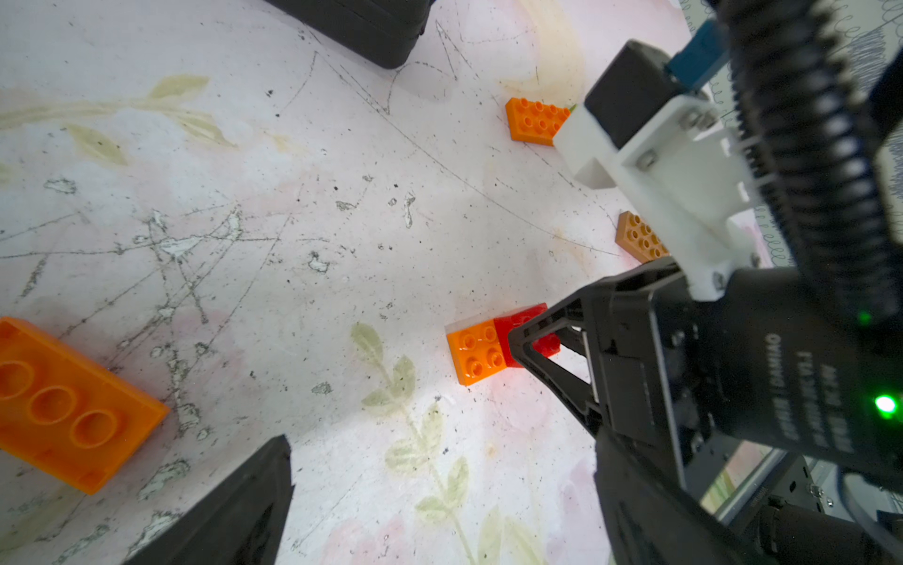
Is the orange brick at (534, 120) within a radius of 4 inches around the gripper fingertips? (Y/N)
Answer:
N
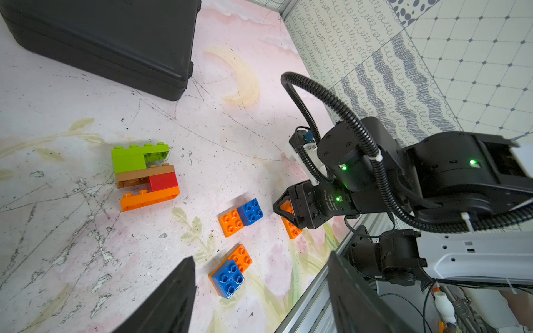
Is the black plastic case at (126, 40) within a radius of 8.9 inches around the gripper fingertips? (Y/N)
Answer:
N
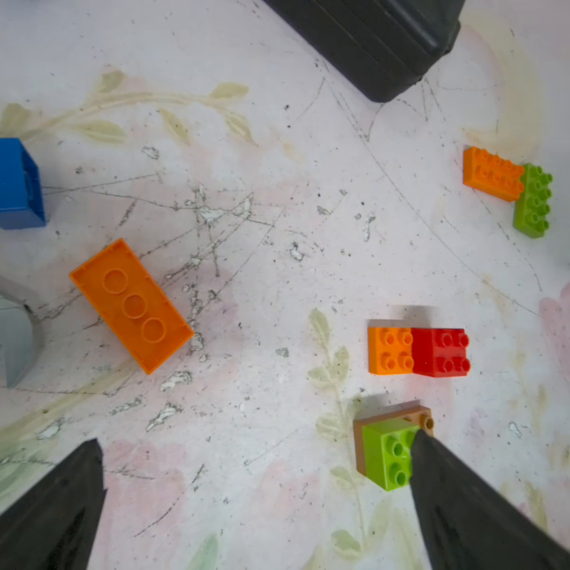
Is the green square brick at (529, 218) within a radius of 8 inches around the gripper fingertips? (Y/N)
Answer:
N
